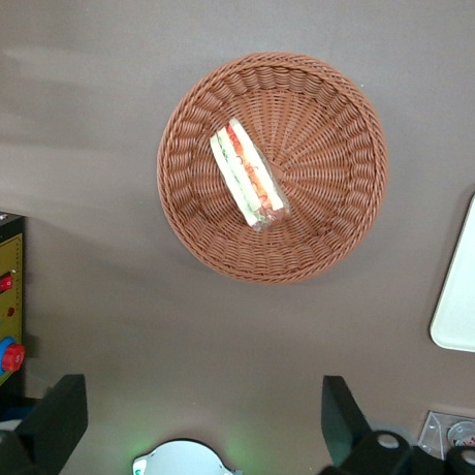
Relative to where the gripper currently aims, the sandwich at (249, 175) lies 2.8 centimetres right and 9.2 centimetres up.
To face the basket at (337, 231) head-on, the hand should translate 15.2 centimetres right and 1.6 centimetres up.
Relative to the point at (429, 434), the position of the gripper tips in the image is higher.
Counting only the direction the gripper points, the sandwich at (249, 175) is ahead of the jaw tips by 33.0 centimetres.
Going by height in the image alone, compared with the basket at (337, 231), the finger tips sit lower.
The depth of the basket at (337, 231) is 55.4 centimetres.
